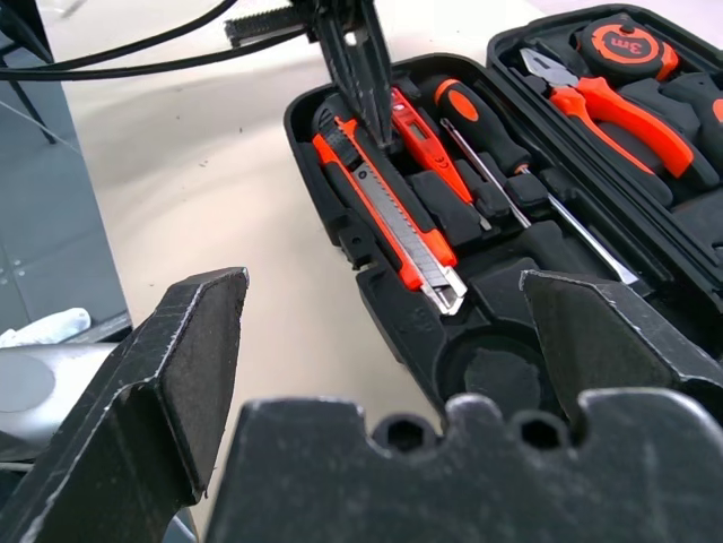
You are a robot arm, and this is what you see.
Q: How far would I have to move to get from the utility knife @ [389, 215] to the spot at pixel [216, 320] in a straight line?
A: roughly 6.5 in
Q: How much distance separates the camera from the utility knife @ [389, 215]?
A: roughly 9.3 in
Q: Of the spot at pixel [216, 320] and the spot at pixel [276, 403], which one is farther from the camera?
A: the spot at pixel [216, 320]
